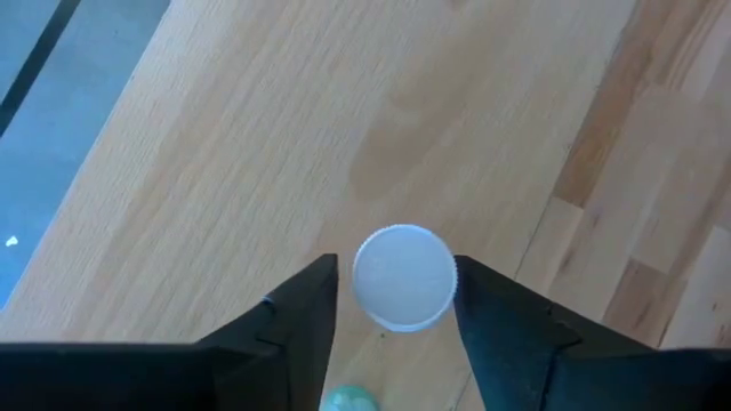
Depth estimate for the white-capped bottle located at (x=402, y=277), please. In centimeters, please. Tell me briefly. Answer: From the lens, the white-capped bottle located at (x=402, y=277) is about 9.2 cm away.
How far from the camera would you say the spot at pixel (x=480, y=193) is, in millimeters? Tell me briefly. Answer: The camera sees the spot at pixel (x=480, y=193) at a depth of 152 mm.
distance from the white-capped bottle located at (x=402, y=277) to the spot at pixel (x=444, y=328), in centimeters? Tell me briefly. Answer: The white-capped bottle located at (x=402, y=277) and the spot at pixel (x=444, y=328) are 6.8 cm apart.
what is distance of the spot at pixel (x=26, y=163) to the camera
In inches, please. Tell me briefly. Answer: The distance from the camera to the spot at pixel (x=26, y=163) is 49.2 in.
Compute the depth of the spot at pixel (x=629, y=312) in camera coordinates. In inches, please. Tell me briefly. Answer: Seen from the camera, the spot at pixel (x=629, y=312) lies at a depth of 10.9 in.
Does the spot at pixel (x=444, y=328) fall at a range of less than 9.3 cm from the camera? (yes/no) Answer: No.
